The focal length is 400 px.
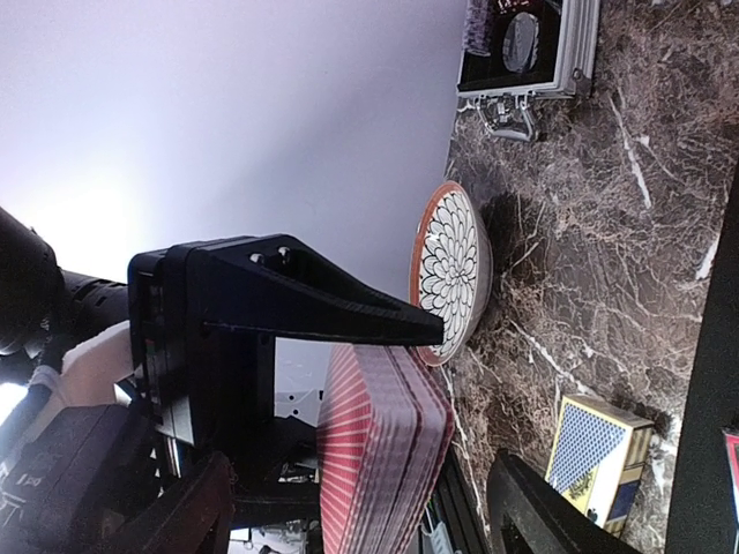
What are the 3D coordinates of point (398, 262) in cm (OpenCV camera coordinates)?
(6.4, -2.4, 63.1)

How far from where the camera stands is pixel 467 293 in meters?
0.410

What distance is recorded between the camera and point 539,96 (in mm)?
272

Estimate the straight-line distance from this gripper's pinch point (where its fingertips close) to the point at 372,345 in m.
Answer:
0.040

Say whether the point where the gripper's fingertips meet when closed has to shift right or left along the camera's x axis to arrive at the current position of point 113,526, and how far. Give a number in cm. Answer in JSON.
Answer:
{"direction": "left", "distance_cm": 5.6}

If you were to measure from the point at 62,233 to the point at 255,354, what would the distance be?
24.25 inches

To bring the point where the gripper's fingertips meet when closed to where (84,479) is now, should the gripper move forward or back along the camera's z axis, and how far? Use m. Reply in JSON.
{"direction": "back", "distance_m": 0.034}

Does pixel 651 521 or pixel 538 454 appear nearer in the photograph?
pixel 651 521

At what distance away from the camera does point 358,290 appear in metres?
0.145

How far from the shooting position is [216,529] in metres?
0.081

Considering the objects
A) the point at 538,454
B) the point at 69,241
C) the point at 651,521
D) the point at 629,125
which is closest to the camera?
the point at 651,521

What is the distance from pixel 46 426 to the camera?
0.235 ft

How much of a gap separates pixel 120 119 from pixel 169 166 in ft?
0.368

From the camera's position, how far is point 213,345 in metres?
0.124

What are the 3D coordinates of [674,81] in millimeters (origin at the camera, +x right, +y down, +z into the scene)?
(178, -110, 154)

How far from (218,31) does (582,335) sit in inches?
22.33

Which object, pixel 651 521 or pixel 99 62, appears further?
pixel 99 62

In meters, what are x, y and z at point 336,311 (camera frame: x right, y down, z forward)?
(-0.006, 0.010, 0.115)

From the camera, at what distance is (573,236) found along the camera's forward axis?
0.257 metres

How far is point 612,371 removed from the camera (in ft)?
0.668

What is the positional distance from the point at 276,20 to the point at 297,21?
0.029m

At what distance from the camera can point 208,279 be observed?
109 millimetres

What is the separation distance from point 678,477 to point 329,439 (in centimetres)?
17.6

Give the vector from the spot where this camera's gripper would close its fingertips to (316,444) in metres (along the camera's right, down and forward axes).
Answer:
(-0.019, 0.021, 0.068)

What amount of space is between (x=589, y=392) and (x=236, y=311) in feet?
0.743

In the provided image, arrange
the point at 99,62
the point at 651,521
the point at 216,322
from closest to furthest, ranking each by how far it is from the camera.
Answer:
1. the point at 216,322
2. the point at 651,521
3. the point at 99,62

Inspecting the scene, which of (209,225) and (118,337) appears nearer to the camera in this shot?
(118,337)
